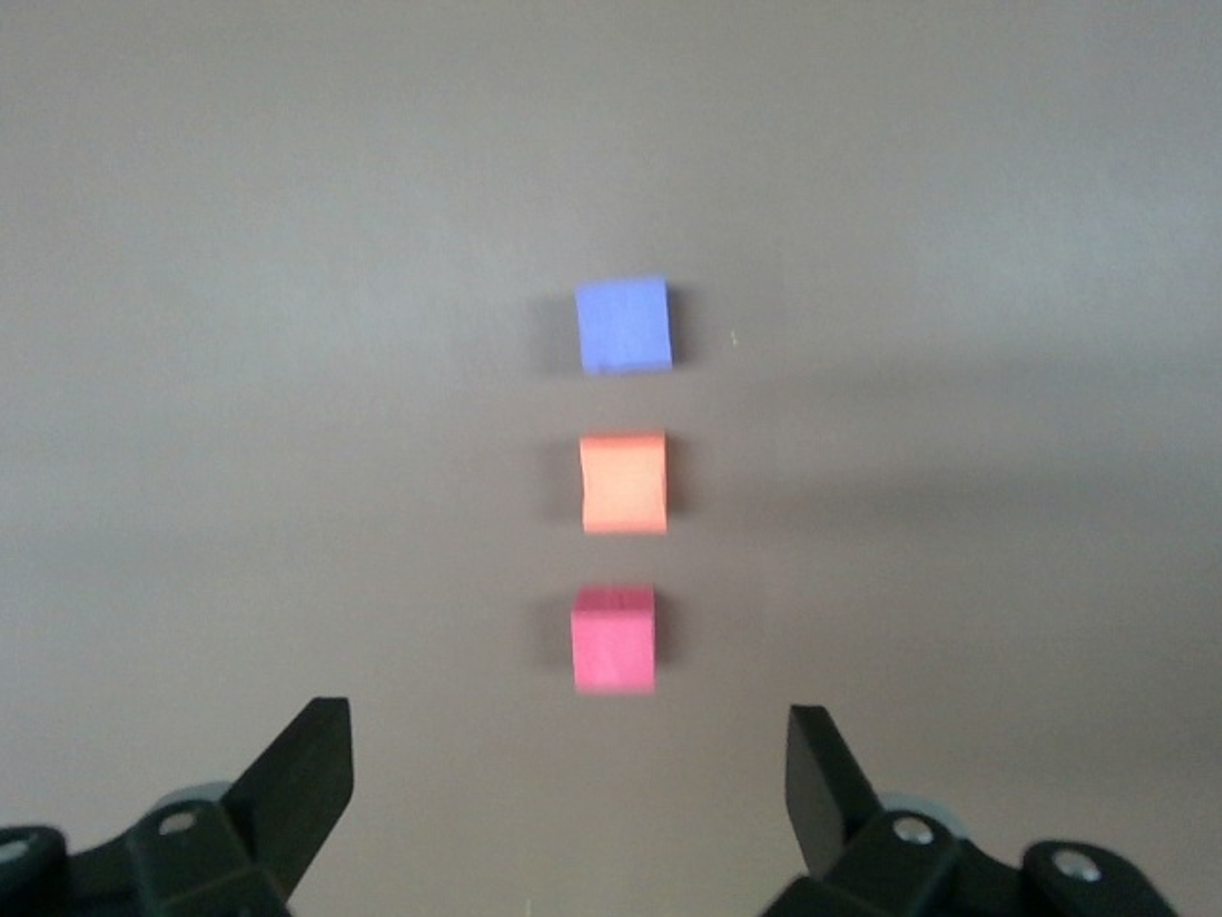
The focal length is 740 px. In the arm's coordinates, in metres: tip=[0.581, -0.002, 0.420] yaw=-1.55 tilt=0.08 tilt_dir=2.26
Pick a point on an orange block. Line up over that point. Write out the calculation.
Orange block: pixel (621, 467)
Where the gripper would land: (636, 483)
Error right in the picture ≈ -0.011 m
Error up in the picture ≈ 0.011 m
Picture right, in the arm's axes = (cos(yaw), sin(yaw)) = (cos(-1.55), sin(-1.55)) = (0.021, -1.000)
Picture up, in the arm's axes = (-sin(yaw), cos(yaw)) = (1.000, 0.021)
Move = error right · picture right + error up · picture up = -0.011 · (0.021, -1.000) + 0.011 · (1.000, 0.021) = (0.011, 0.011) m
Goal = tip + move = (0.581, -0.002) + (0.011, 0.011) = (0.592, 0.009) m
Distance to move = √(0.011² + 0.011²) = 0.016 m
Lined up already (within 0.02 m)? 0.016 < 0.02, so yes
